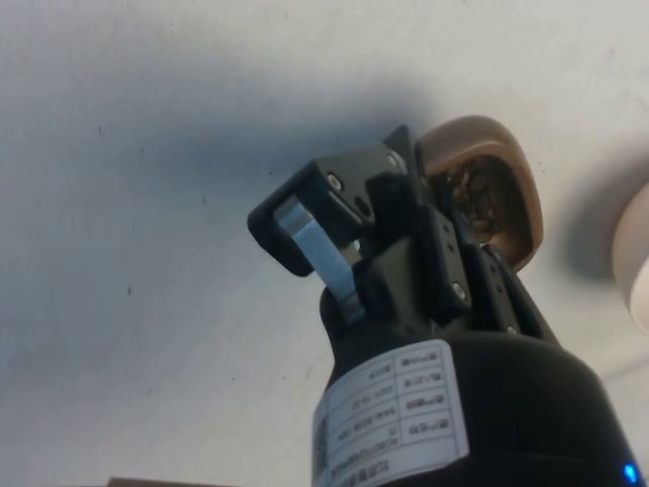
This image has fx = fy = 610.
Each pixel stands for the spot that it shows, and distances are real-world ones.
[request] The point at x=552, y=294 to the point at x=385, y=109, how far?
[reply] Approx. 19.0 centimetres
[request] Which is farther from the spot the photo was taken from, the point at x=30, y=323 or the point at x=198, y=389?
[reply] The point at x=198, y=389
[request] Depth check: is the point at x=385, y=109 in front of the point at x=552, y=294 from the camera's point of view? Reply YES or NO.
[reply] YES
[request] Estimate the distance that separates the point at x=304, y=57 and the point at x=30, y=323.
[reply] Approx. 20.5 centimetres
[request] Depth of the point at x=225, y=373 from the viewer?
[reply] Approx. 39.3 centimetres
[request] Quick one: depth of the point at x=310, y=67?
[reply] Approx. 27.8 centimetres
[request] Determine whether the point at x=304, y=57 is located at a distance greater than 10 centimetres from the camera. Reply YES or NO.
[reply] YES
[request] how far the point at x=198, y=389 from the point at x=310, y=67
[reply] Approx. 22.1 centimetres
